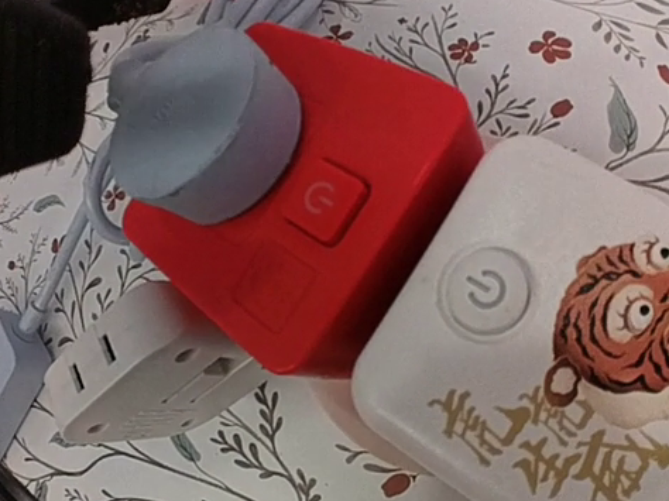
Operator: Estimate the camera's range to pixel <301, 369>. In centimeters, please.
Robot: I'd say 7.8 centimeters.
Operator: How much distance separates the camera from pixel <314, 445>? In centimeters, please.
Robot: Around 16.2 centimeters.
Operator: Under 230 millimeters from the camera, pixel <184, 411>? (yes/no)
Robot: yes
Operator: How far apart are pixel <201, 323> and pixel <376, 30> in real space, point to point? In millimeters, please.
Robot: 156 millimeters
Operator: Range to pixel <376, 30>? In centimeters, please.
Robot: It's about 19.7 centimeters away.
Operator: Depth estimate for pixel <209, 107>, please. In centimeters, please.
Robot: 7.5 centimeters from the camera.
